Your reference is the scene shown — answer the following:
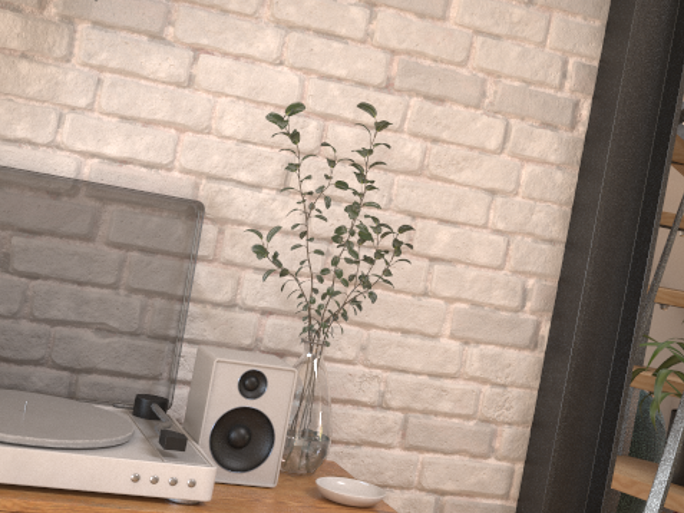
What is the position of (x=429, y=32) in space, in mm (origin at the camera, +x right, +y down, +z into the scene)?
(159, -408, 2288)

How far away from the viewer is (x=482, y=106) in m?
2.34

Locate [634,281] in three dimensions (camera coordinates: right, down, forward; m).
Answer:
(0.56, 0.05, 2.41)

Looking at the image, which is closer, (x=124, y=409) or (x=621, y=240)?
(x=124, y=409)

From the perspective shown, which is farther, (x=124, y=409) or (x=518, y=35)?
(x=518, y=35)

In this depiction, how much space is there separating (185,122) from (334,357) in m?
0.50

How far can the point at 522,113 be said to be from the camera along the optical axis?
7.76 ft

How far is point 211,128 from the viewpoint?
2.18 metres

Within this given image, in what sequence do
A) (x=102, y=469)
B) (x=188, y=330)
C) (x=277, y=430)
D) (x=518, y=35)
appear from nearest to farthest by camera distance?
(x=102, y=469) → (x=277, y=430) → (x=188, y=330) → (x=518, y=35)

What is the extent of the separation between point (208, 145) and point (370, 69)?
324 millimetres

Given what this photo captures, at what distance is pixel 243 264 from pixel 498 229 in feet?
1.62

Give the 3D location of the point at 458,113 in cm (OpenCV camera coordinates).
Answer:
(21, -26, 233)

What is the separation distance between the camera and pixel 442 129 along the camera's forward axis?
232cm

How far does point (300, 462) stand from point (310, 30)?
2.44 ft

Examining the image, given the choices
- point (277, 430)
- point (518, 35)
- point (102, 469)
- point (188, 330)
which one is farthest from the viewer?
point (518, 35)

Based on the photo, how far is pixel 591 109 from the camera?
2408mm

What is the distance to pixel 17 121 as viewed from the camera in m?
2.08

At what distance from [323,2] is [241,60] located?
0.18 m

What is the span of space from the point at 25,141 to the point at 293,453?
2.20ft

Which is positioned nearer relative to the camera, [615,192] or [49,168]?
[49,168]

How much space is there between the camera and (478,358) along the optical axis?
239 centimetres

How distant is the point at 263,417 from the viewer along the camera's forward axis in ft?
6.52

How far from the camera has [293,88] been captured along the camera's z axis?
2.22 metres
